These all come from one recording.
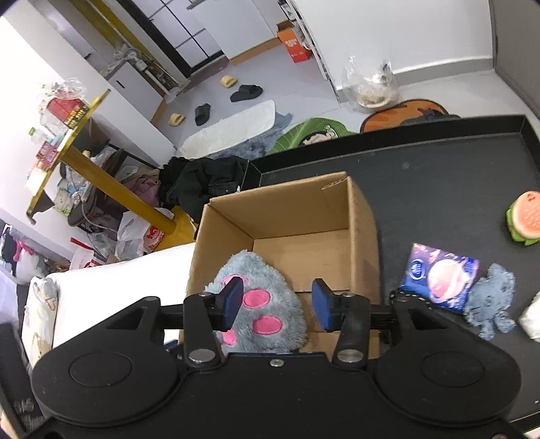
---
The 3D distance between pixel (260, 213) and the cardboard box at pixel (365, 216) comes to 10.7 centimetres.
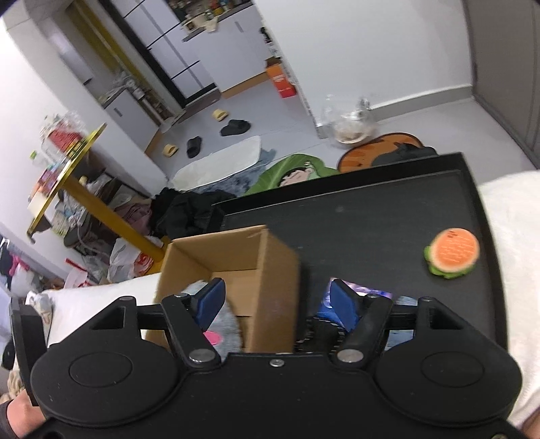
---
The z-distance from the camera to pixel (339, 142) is 114.1 centimetres.
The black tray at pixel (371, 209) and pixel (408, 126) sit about 94.4 centimetres from each other.
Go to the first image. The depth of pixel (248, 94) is 142.4 centimetres.
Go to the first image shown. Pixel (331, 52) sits 86.3 centimetres from the camera.
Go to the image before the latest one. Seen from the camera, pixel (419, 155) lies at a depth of 26.9 centimetres.
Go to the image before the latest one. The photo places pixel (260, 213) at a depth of 25.9 centimetres.
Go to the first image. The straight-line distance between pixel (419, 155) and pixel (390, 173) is 4.7 centimetres.
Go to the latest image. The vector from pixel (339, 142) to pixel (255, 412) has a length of 122.1 centimetres.
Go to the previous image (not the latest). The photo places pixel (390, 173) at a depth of 28.1 centimetres.
